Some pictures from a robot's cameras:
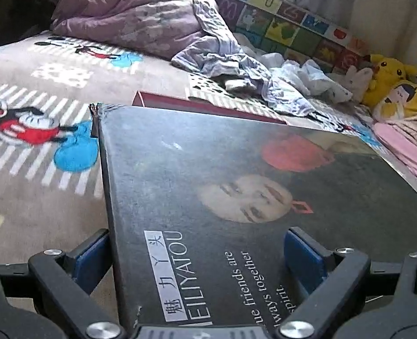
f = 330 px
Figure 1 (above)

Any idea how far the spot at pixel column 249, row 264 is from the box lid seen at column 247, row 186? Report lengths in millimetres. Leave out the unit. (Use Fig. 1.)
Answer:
51
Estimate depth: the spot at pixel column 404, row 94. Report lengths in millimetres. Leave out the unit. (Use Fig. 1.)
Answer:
1513
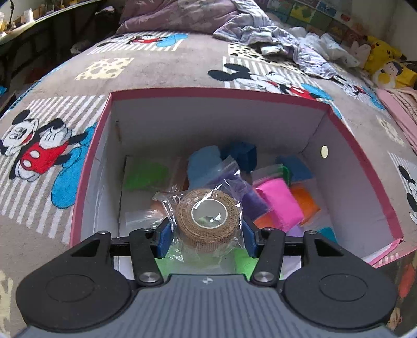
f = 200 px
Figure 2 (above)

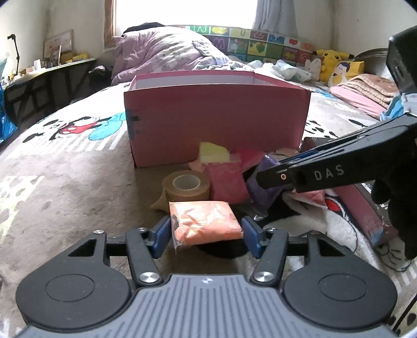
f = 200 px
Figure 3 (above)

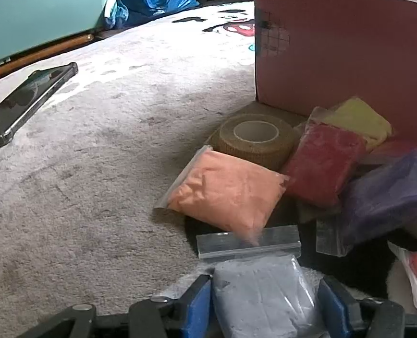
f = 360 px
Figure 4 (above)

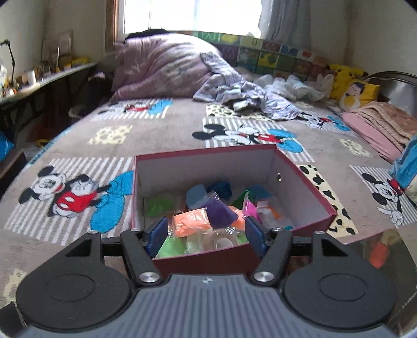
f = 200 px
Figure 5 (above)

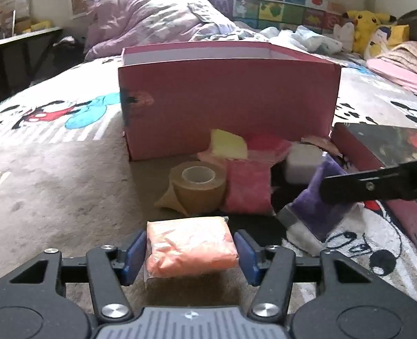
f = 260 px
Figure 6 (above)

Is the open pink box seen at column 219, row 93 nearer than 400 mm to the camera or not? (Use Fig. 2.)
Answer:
Yes.
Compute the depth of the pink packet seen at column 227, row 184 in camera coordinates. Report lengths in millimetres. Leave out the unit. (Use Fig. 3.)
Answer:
200
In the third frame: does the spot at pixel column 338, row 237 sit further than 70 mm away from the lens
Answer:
Yes.
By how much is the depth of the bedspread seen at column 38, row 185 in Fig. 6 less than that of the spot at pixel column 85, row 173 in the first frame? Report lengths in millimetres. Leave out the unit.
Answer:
200
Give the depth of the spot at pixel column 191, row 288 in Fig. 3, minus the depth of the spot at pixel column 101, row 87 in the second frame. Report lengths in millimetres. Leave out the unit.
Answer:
-297
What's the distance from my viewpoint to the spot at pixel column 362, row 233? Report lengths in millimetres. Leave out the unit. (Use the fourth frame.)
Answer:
153
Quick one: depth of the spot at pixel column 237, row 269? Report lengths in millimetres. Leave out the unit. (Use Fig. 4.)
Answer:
126
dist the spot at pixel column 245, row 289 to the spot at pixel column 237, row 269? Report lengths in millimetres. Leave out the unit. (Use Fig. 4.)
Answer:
9
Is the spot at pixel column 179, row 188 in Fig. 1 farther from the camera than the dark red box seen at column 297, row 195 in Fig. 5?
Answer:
No.
